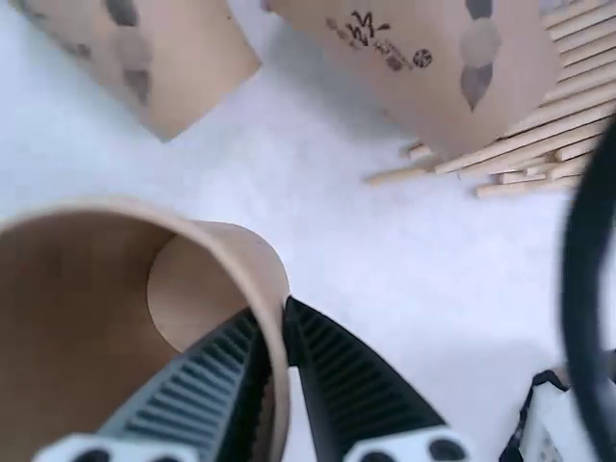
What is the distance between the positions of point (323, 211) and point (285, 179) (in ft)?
0.088

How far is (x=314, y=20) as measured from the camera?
141mm

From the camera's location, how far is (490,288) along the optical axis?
24.1 cm

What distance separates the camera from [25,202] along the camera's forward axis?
0.781 ft

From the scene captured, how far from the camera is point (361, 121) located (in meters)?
0.215

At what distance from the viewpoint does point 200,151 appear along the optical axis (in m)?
0.225

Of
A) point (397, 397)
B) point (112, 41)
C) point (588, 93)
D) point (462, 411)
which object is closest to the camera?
point (397, 397)

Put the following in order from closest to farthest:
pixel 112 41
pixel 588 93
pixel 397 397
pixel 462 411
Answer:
pixel 397 397, pixel 112 41, pixel 588 93, pixel 462 411

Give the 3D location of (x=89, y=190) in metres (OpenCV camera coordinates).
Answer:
(-0.112, -0.020, 0.235)

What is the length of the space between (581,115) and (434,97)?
0.331 ft

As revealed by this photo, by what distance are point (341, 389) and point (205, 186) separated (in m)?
0.160

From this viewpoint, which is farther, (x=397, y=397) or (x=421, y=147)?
(x=421, y=147)

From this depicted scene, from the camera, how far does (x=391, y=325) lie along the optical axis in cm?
25.0

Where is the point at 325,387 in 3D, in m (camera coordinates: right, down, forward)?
(0.006, 0.035, 0.097)

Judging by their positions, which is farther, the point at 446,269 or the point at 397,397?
the point at 446,269

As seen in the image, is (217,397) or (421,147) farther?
(421,147)

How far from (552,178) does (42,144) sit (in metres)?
0.253

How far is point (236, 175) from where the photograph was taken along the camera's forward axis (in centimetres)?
23.0

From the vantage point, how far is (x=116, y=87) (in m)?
0.157

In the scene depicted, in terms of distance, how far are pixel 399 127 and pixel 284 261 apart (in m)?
0.095

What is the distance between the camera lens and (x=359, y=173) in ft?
0.738

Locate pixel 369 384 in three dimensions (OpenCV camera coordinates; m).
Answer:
(0.015, 0.034, 0.096)

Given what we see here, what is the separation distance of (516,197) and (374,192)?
71 millimetres
